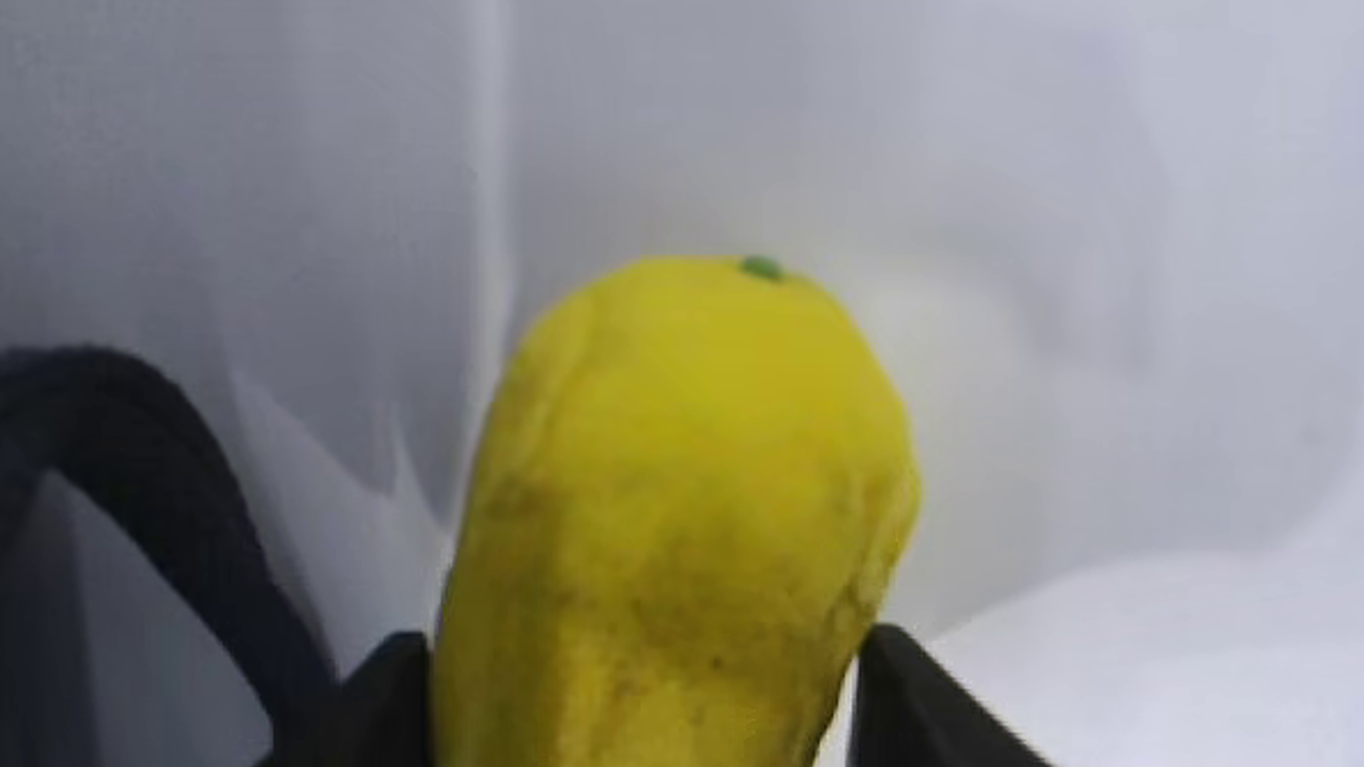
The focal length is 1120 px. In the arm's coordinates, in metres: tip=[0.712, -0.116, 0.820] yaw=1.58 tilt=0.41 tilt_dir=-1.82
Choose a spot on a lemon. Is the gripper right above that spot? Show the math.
Lemon: at (673, 584)
Where the gripper would land: (634, 706)
Offset right in the picture ≈ 0.008 m
Offset up in the picture ≈ 0.021 m
Picture right, in the arm's axes = (cos(yaw), sin(yaw)) = (cos(1.58), sin(1.58)) = (-0.009, 1.000)
Picture up, in the arm's axes = (-sin(yaw), cos(yaw)) = (-1.000, -0.009)
Move = offset right * picture right + offset up * picture up = 0.008 * (-0.009, 1.000) + 0.021 * (-1.000, -0.009) = (-0.021, 0.008) m
Goal = tip + move = (0.712, -0.116) + (-0.021, 0.008) = (0.691, -0.108) m
Distance to move = sqrt((-0.021)^2 + 0.008^2) = 0.022 m
Lined up (within 0.02 m)? 0.022 >= 0.02, so no
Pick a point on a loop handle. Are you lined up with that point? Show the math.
Loop handle: at (67, 513)
Where the gripper would land: (634, 706)
Offset right in the picture ≈ -0.093 m
Offset up in the picture ≈ 0.004 m
Picture right, in the arm's axes = (cos(yaw), sin(yaw)) = (cos(1.58), sin(1.58)) = (-0.009, 1.000)
Picture up, in the arm's axes = (-sin(yaw), cos(yaw)) = (-1.000, -0.009)
Move = offset right * picture right + offset up * picture up = -0.093 * (-0.009, 1.000) + 0.004 * (-1.000, -0.009) = (-0.003, -0.093) m
Goal = tip + move = (0.712, -0.116) + (-0.003, -0.093) = (0.709, -0.209) m
Distance to move = sqrt((-0.003)^2 + (-0.093)^2) = 0.093 m
Lined up (within 0.02 m)? 0.093 >= 0.02, so no
